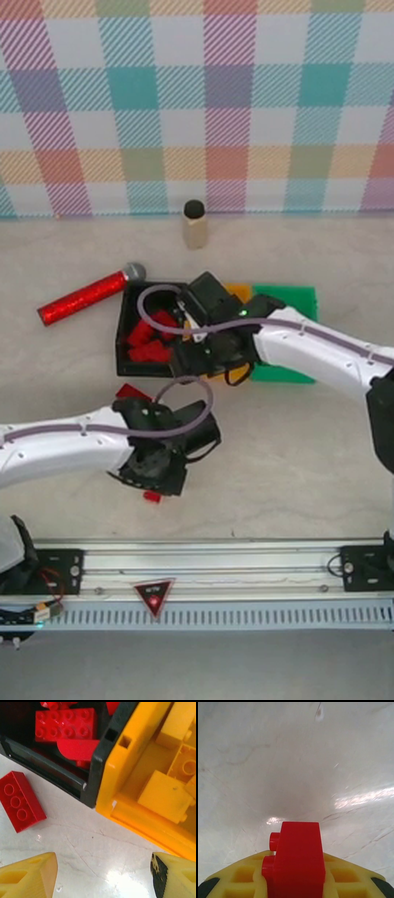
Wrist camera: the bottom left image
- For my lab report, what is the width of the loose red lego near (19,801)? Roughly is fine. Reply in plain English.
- Approximately 37mm.
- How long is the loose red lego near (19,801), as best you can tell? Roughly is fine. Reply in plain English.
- It comes to about 64mm.
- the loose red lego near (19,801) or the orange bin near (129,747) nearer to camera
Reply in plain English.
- The orange bin is in front.
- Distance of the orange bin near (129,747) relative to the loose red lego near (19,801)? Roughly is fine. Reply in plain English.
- I'd say 145mm.
